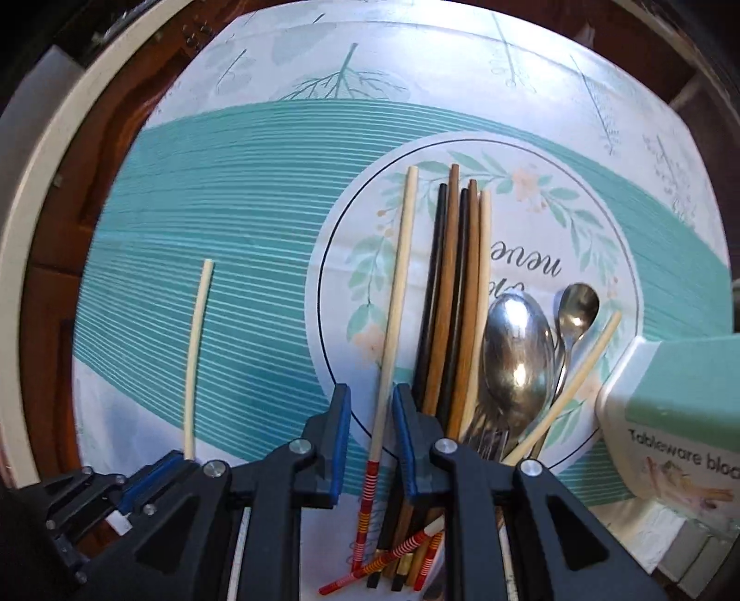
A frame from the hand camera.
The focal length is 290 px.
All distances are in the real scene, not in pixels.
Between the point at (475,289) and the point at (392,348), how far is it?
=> 4.6 centimeters
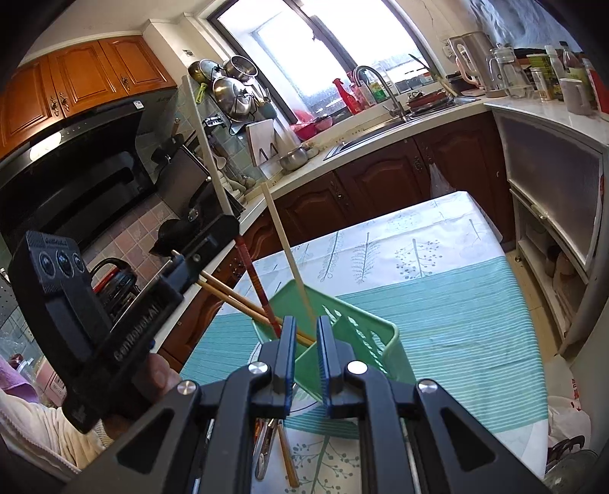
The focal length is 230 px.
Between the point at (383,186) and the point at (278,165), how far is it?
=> 66.0 centimeters
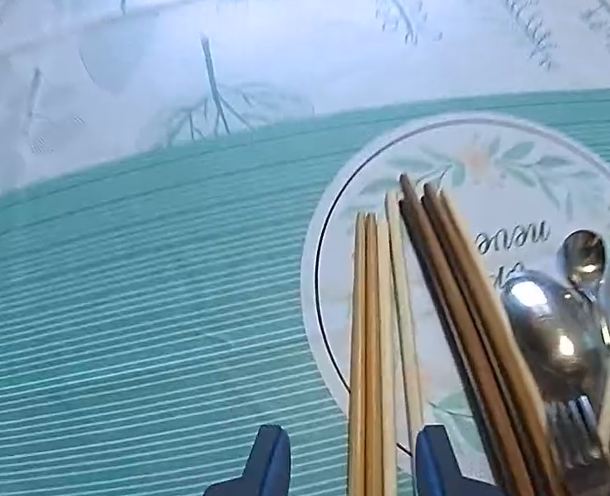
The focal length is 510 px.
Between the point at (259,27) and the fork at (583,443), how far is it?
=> 31.9 centimeters
